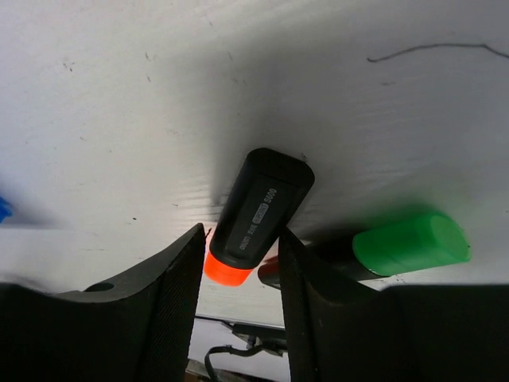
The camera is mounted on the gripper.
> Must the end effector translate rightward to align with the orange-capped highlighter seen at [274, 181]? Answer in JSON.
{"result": true}
